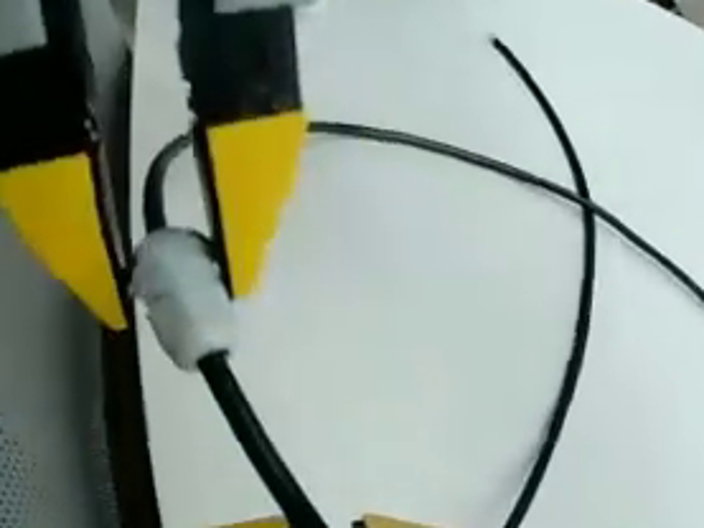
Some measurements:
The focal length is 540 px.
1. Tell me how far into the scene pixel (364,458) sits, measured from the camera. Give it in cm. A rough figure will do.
21 centimetres
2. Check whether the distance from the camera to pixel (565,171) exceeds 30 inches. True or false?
False
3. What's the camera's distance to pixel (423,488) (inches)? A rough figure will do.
8 inches
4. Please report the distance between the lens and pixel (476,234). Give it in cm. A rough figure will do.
29 centimetres
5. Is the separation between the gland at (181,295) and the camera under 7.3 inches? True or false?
True
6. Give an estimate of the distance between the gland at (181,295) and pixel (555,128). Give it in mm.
334 millimetres
